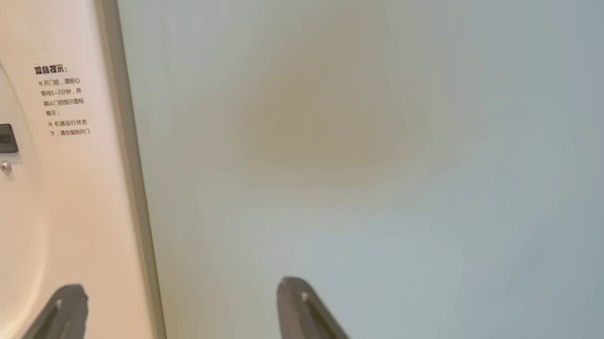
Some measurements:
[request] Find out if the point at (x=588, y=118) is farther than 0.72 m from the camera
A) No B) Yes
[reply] A) No
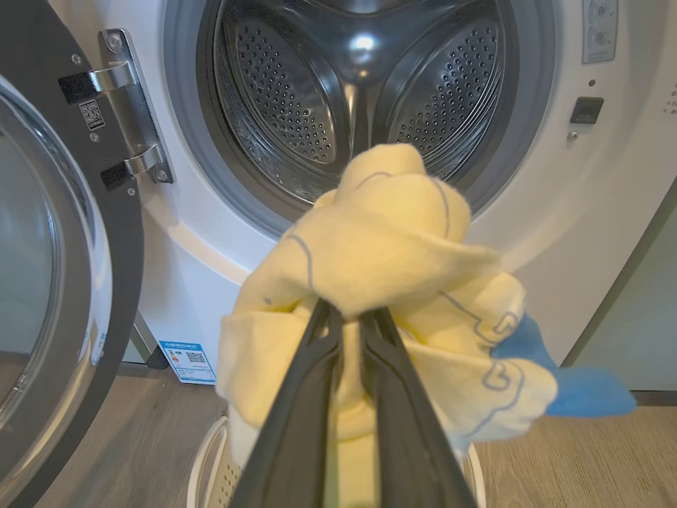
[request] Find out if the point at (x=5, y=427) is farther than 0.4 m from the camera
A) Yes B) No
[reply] B) No
